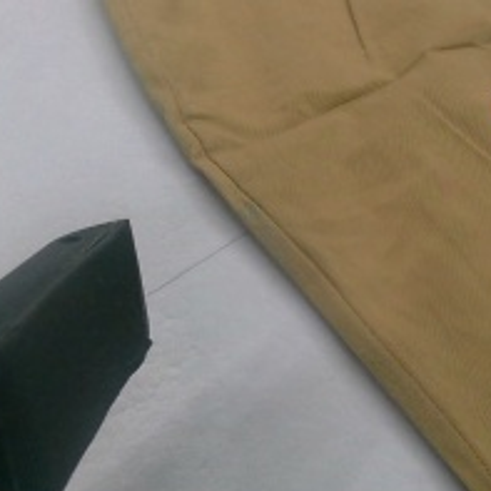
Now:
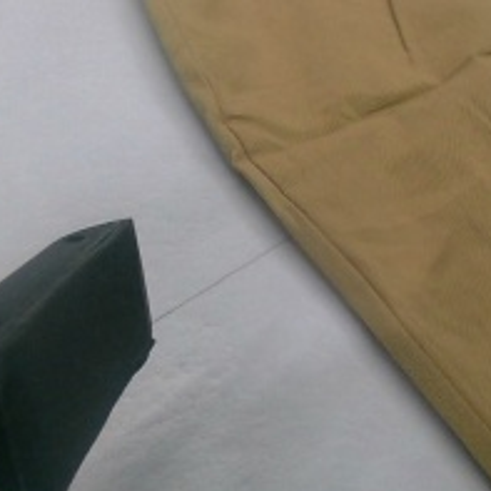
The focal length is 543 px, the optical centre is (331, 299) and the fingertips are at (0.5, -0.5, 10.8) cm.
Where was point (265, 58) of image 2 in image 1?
[225, 59]
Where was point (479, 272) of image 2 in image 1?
[432, 260]
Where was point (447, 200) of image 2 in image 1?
[400, 191]
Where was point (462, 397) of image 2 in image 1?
[413, 379]
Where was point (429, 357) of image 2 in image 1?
[382, 342]
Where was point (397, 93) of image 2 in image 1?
[353, 89]
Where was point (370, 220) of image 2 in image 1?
[324, 212]
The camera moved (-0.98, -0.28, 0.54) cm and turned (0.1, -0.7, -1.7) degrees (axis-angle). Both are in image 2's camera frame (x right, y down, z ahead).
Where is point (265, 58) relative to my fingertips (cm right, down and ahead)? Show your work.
Match in image 1: (225, 59)
Lens distortion: small
Without the rotation = (225, 59) rotated by (-0.1, 0.7, 1.7) degrees = (239, 58)
Disparity in x = 239 - 265 = -26 px
Pixels from centre = 239 - 331 = -92 px
Depth = (focal length · move right - pixels from centre · move ahead) / disparity = (543 · (-0.98) - (-92) · 0.54) / (-26) = (-532.14 - (-49.68)) / (-26) = -482.46 / (-26) = 18.6 cm
Right of the camera = (x - centre x) · depth / focal length = (265 - 331) · 18.6 / 543 = -2.3 cm
Down from the camera = (y - centre y) · depth / focal length = (58 - 299) · 18.6 / 543 = -8.3 cm
From the fingertips = (right, down, depth) - fingertips = (-2.3, -8.3, 18.6) - (0.5, -0.5, 10.8) = (-2.8, -7.8, 7.8) cm
Would the fingertips close on that exact spot? no
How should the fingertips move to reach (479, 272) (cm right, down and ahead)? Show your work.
Match in image 1: (432, 260)
Lens distortion: small
Without the rotation = (432, 260) rotated by (-0.1, 0.7, 1.7) degrees = (440, 264)
Disparity in x = 440 - 479 = -39 px
Pixels from centre = 440 - 331 = 109 px
Depth = (focal length · move right - pixels from centre · move ahead) / disparity = (543 · (-0.98) - 109 · 0.54) / (-39) = (-532.14 - 58.86) / (-39) = -591 / (-39) = 15.2 cm
Right of the camera = (x - centre x) · depth / focal length = (479 - 331) · 15.2 / 543 = 4.1 cm
Down from the camera = (y - centre y) · depth / focal length = (272 - 299) · 15.2 / 543 = -0.8 cm
From the fingertips = (right, down, depth) - fingertips = (4.1, -0.8, 15.2) - (0.5, -0.5, 10.8) = (3.6, -0.3, 4.4) cm
Would the fingertips close on that exact spot? no
